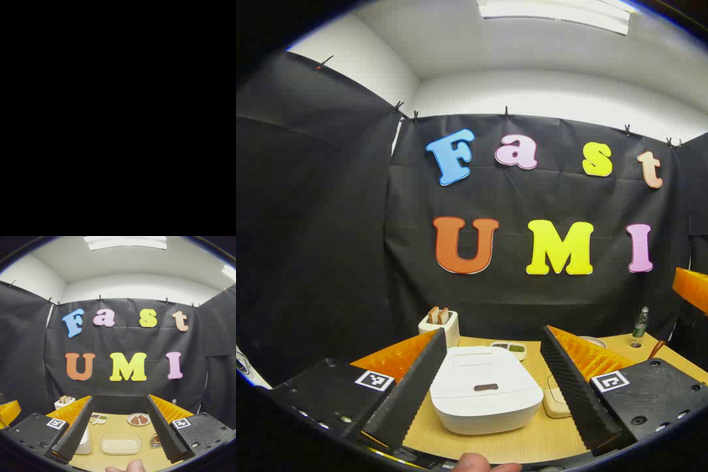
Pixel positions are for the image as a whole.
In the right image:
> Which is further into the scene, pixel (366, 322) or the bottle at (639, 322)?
pixel (366, 322)
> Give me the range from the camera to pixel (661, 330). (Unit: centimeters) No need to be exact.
approx. 72 centimeters
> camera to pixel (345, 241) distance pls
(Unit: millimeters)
approx. 774 millimeters
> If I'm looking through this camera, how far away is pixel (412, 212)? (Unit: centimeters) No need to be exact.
approx. 102 centimeters
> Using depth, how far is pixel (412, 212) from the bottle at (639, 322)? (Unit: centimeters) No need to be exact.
approx. 119 centimeters
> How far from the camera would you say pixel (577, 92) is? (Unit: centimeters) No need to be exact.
approx. 98 centimeters
